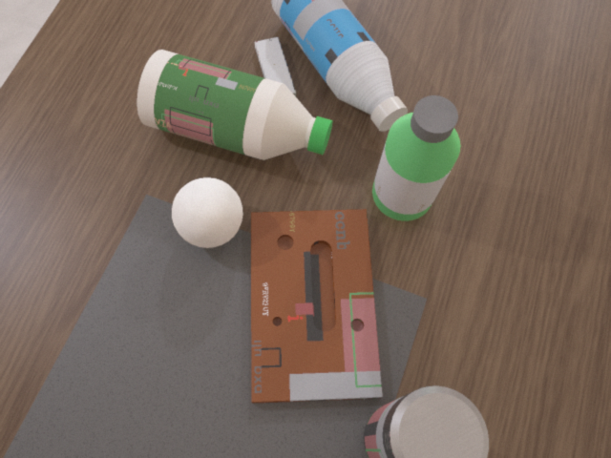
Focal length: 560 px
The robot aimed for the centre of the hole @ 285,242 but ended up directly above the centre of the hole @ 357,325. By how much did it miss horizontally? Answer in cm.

9.0

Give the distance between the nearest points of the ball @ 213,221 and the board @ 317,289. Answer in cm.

1.1

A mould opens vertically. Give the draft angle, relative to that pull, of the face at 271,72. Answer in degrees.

90

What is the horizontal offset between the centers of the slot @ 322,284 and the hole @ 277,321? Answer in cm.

4.7

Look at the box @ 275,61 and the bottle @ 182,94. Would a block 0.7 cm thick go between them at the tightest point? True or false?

True.

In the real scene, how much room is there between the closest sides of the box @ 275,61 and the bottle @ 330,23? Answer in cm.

1.2

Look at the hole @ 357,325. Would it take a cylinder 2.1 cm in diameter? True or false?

False.

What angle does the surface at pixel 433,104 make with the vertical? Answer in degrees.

90

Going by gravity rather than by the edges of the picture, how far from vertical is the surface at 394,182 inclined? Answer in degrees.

0

